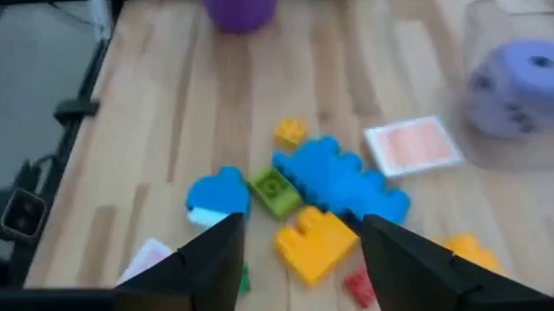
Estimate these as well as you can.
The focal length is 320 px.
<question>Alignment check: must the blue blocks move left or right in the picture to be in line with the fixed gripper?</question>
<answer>Left</answer>
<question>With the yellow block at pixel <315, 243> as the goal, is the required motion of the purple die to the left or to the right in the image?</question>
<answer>Left</answer>
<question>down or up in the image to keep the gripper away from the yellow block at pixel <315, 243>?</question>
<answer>Up</answer>
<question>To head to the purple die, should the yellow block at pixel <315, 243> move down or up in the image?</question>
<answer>Up</answer>
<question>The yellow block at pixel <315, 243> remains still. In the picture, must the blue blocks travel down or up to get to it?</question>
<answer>Down</answer>
